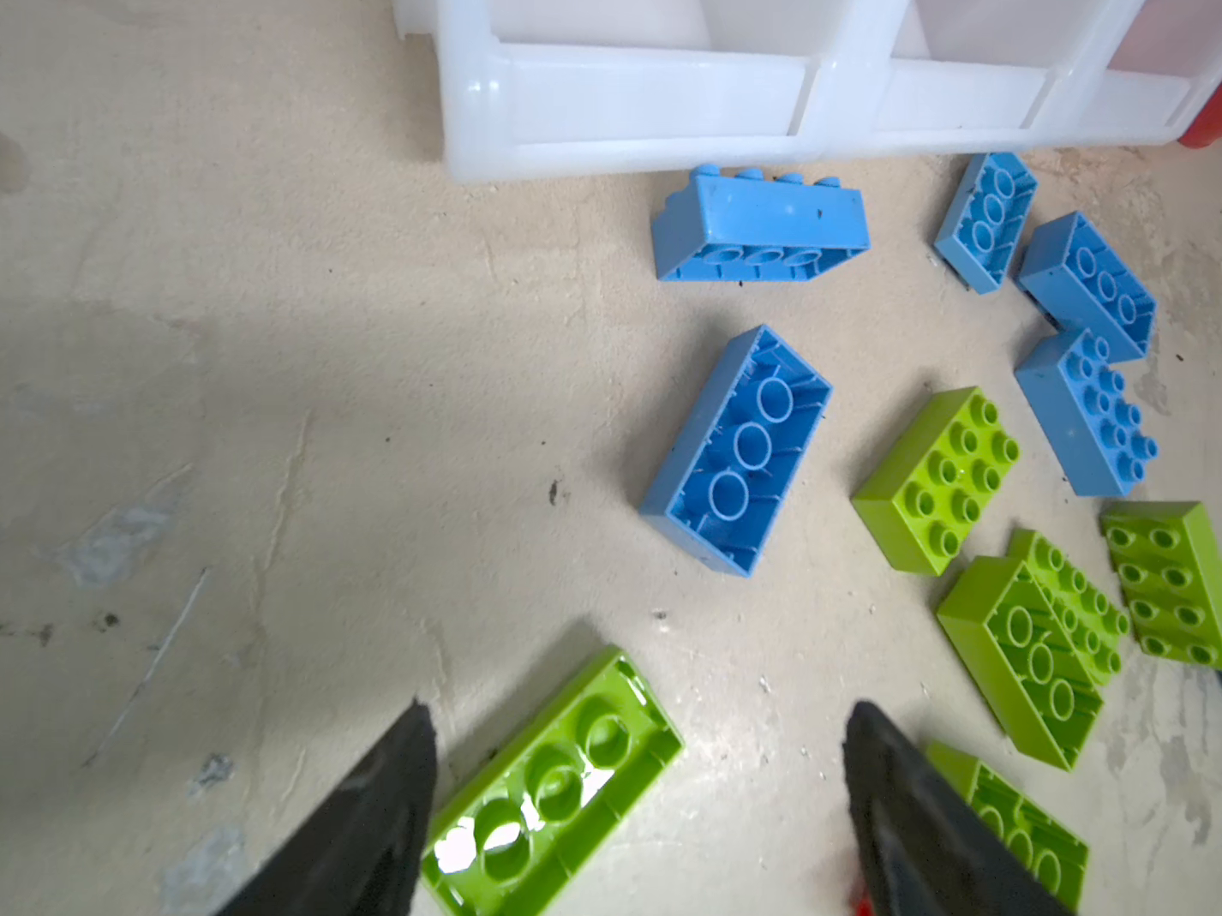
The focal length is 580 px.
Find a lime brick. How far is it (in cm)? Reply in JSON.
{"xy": [554, 792], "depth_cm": 14.7}
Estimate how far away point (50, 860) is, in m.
0.115
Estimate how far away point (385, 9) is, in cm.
16.6
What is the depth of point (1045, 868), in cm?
19.5
